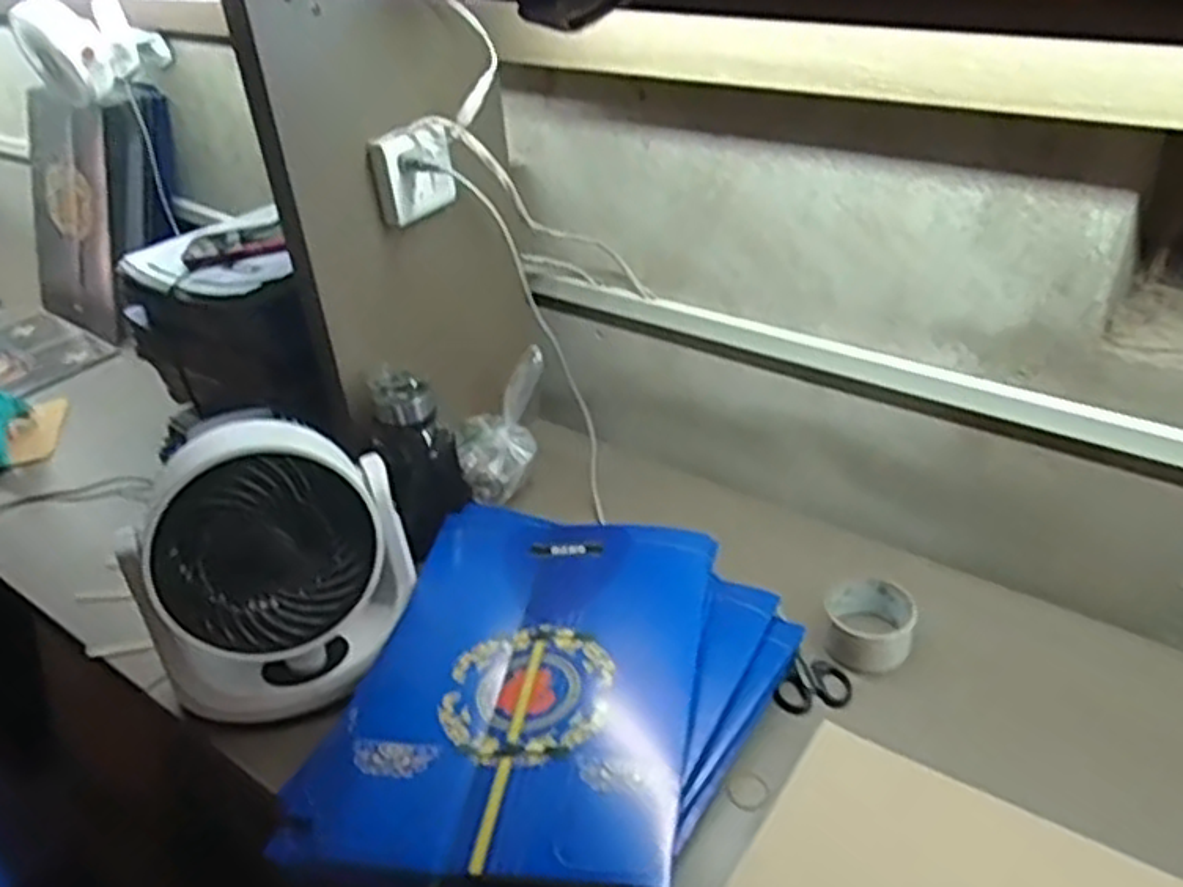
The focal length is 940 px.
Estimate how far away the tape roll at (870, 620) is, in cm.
93.5
